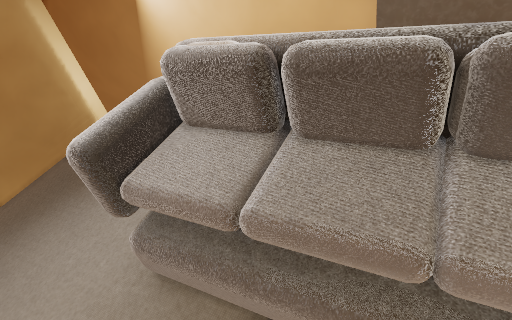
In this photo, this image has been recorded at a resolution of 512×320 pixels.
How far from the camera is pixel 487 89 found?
1.073 metres

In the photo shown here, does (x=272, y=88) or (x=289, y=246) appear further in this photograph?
(x=272, y=88)

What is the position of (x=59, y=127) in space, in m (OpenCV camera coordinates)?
(-1.991, -0.329, 3.249)

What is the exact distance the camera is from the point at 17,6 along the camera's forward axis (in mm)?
2793

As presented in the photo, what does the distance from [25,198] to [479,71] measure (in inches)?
135.43

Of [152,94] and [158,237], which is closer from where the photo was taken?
[158,237]

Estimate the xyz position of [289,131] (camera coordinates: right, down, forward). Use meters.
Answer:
(0.179, -0.152, 1.708)

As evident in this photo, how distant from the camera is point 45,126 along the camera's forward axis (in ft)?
10.265

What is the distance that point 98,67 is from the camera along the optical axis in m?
2.934

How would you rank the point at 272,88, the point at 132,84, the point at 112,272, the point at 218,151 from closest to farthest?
the point at 272,88
the point at 218,151
the point at 112,272
the point at 132,84

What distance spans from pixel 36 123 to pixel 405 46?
3.246 meters

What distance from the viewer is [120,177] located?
1.696 metres

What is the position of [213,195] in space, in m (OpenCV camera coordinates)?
(-0.185, 0.155, 1.398)

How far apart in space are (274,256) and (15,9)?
3.082 metres

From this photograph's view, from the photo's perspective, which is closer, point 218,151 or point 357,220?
point 357,220

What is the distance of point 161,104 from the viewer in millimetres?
1886

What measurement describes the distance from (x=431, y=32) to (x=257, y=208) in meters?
0.983

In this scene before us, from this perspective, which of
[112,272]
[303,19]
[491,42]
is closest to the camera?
[491,42]

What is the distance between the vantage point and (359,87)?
1256mm

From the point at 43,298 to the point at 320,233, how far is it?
1.892 meters

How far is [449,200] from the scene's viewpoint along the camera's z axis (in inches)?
44.80

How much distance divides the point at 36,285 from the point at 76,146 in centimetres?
119.5

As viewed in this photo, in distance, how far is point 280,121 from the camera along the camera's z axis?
165.4 centimetres
